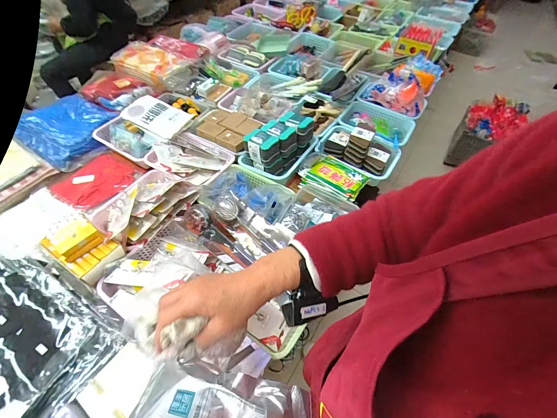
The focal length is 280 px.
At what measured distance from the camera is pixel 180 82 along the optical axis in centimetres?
141.2

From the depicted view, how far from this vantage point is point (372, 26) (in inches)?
74.03

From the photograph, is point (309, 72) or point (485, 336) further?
point (309, 72)

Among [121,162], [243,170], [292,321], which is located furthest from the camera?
[121,162]

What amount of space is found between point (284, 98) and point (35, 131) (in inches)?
44.50

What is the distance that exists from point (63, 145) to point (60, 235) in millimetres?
610

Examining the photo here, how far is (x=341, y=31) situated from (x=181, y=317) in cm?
209.5

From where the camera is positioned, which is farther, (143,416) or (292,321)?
(292,321)

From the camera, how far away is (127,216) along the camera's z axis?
2.709ft

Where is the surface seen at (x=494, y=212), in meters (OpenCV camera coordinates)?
(0.151, 0.002, 0.192)

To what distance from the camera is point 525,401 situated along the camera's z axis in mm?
135

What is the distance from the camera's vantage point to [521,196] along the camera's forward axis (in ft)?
0.585

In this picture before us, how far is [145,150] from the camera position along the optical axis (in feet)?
3.759

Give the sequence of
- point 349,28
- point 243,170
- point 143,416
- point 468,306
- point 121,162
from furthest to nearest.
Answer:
point 349,28
point 121,162
point 243,170
point 143,416
point 468,306

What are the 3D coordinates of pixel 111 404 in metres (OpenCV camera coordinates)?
(-0.351, 0.410, 0.577)

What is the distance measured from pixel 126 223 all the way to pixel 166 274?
22.8 cm

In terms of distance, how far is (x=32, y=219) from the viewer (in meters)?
0.997

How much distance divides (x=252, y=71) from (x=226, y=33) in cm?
81.8

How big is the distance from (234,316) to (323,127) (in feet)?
3.465

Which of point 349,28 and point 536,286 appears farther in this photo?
point 349,28

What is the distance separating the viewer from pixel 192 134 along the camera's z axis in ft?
3.917

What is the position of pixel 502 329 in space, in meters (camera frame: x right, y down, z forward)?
(0.127, 0.069, 0.156)

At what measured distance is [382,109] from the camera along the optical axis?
1.288 meters
